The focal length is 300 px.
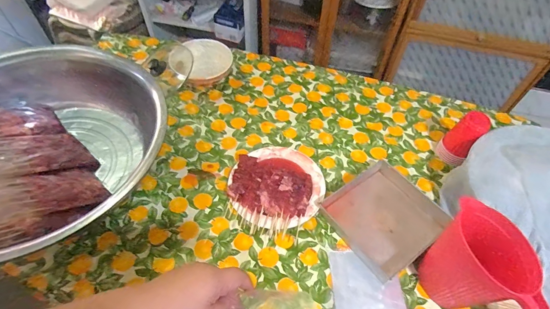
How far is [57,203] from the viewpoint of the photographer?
0.675m

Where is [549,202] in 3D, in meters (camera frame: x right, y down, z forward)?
(0.584, 0.103, 0.616)

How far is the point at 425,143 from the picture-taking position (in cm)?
90.8

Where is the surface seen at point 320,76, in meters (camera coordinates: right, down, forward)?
(0.165, -0.275, 1.079)

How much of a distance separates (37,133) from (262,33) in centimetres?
94.4

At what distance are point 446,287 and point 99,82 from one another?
1.009 m

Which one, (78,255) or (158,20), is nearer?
(78,255)

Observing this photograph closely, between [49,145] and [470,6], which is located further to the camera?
[470,6]

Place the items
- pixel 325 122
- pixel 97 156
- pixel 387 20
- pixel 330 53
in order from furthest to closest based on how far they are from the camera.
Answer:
1. pixel 330 53
2. pixel 387 20
3. pixel 325 122
4. pixel 97 156

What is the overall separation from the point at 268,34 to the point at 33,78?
88.9cm

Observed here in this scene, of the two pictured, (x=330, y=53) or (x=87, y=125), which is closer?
(x=87, y=125)

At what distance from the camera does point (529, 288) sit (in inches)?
17.77

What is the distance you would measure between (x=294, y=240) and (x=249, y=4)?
99.0 cm

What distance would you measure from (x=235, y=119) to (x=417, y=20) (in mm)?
812

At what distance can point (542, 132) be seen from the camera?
71.8 centimetres

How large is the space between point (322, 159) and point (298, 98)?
256mm

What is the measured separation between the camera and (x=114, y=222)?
0.735 m

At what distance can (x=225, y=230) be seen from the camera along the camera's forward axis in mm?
732

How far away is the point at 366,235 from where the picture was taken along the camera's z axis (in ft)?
2.410

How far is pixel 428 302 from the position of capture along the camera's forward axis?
0.642m

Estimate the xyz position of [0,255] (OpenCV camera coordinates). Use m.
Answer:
(-0.479, 0.177, 0.541)

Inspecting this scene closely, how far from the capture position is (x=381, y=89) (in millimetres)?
1046

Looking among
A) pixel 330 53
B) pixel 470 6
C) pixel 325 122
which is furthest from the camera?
pixel 330 53
